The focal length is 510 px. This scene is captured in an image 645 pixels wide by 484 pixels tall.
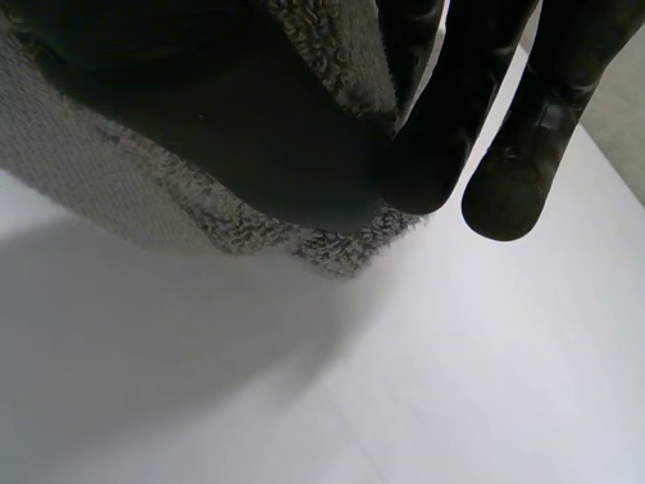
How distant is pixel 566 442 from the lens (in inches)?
9.88

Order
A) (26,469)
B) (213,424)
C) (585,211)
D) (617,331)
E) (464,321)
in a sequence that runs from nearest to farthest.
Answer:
1. (26,469)
2. (213,424)
3. (464,321)
4. (617,331)
5. (585,211)

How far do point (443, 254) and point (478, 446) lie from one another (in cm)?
9.9

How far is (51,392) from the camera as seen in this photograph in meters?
0.131

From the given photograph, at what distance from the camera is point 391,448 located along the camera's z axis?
18.7 cm

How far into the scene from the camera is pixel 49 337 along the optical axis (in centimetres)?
13.7

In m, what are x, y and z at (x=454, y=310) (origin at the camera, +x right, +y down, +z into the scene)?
(0.066, 0.034, 0.251)

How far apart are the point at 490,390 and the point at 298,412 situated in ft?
0.362

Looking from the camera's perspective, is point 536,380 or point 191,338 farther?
point 536,380

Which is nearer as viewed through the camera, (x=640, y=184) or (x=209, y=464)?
(x=209, y=464)

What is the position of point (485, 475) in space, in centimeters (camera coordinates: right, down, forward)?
(6.8, 9.7, 20.7)

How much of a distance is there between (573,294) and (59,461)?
0.319 metres

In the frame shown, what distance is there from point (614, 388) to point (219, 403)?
266mm

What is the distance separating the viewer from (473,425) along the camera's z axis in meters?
0.218

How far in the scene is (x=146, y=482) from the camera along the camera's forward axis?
0.134m

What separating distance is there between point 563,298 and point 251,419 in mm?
246

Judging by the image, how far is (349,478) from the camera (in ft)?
0.558

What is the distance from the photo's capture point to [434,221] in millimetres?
281

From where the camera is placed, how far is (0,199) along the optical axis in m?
0.147

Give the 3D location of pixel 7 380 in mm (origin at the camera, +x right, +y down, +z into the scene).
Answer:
(-78, 34, 127)

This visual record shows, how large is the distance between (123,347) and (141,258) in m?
0.030

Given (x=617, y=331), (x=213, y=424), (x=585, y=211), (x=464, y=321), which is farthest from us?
(x=585, y=211)

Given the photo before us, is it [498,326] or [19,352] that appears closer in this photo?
[19,352]
